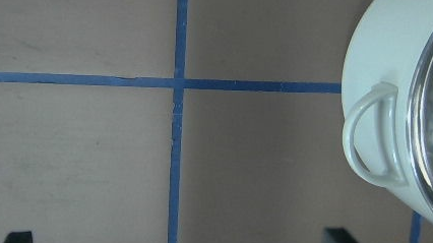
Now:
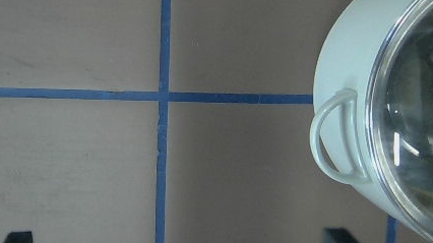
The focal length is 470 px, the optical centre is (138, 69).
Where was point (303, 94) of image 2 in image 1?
[329, 82]
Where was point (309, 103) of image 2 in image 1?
[336, 92]
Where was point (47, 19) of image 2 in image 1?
[55, 0]
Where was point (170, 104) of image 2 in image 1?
[185, 91]
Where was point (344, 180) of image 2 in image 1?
[376, 182]
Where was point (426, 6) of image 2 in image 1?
out of view
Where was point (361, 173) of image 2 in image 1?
[397, 175]
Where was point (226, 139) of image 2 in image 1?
[245, 130]
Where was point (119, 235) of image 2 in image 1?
[131, 226]
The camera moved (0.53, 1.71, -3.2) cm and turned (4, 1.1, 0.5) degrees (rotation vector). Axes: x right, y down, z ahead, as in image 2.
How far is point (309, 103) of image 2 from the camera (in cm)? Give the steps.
Same point in image 1: (336, 92)
Lens distortion: small
Corrected for the turn = (336, 92) rotated by (-4, -1.1, -0.5) degrees = (327, 123)
Parallax in y = 123 - 103 = 20 px
Pixels from centre = 123 - 69 = 54 px
Depth = (focal length × move down - pixels from centre × move ahead) / parallax = (470 × 1.71 - 54 × (-3.2)) / 20 = (803.7 - (-172.8)) / 20 = 976.5 / 20 = 48.8 cm
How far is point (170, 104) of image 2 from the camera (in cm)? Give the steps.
Same point in image 1: (185, 91)
Lens distortion: small
Corrected for the turn = (185, 91) rotated by (-4, -1.1, -0.5) degrees = (176, 124)
Parallax in y = 124 - 104 = 20 px
Pixels from centre = 124 - 69 = 55 px
Depth = (focal length × move down - pixels from centre × move ahead) / parallax = (470 × 1.71 - 55 × (-3.2)) / 20 = (803.7 - (-176)) / 20 = 979.7 / 20 = 49.0 cm
